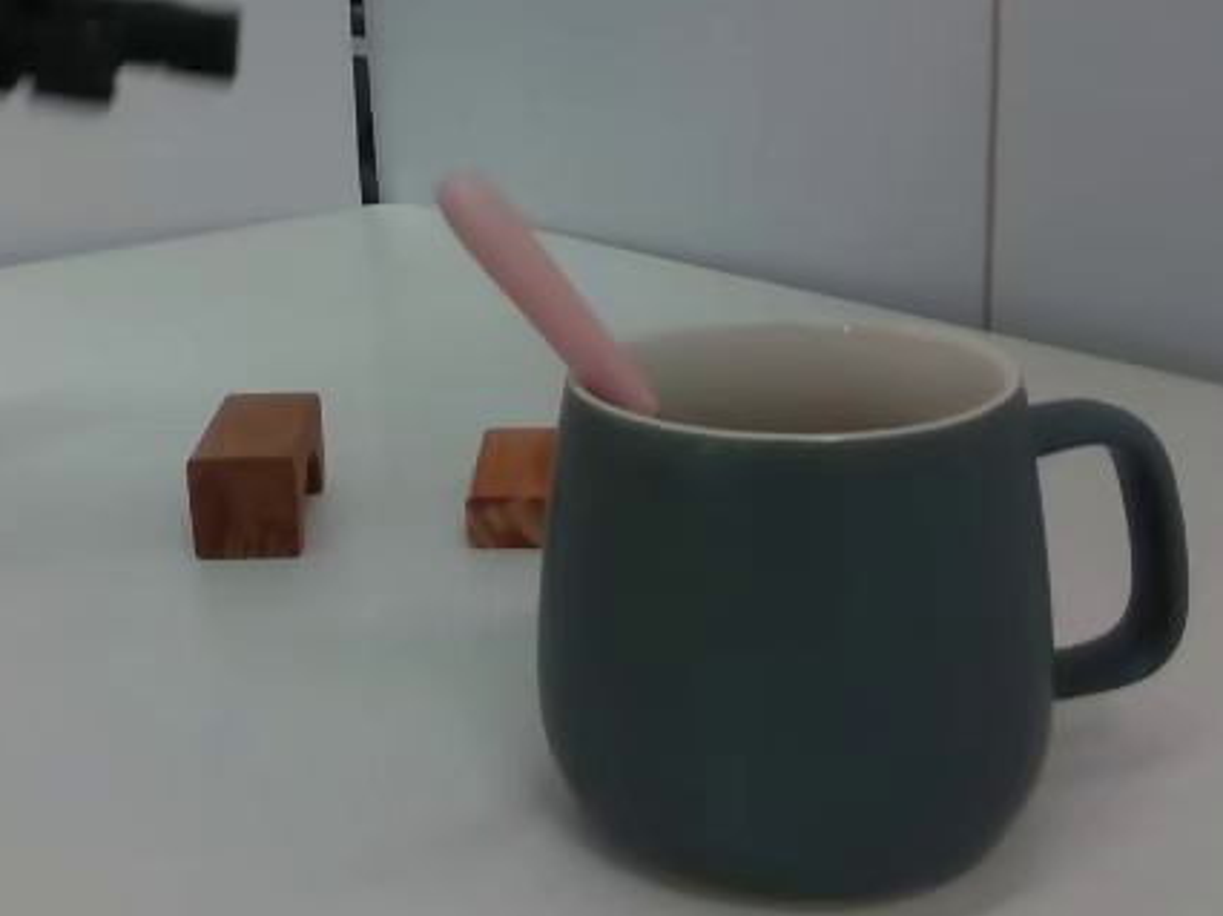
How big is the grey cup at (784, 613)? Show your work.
Actual size ≈ 12.2 cm
Endpoints: (541, 613), (1184, 613)
Size in pixels = 1184 − 541 = 643 px
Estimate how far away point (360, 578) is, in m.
0.451
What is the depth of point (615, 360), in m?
0.311
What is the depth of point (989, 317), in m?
0.648
